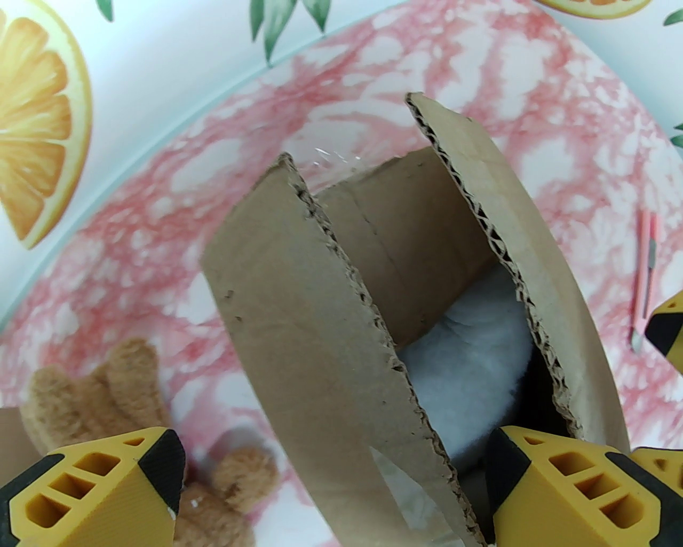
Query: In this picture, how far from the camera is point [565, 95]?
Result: 12.3 inches.
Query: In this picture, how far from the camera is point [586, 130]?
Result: 11.9 inches.
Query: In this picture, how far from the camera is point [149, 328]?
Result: 12.1 inches.
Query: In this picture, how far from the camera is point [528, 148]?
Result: 12.0 inches.
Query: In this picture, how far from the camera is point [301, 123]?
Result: 13.0 inches.
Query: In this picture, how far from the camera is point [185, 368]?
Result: 11.7 inches.
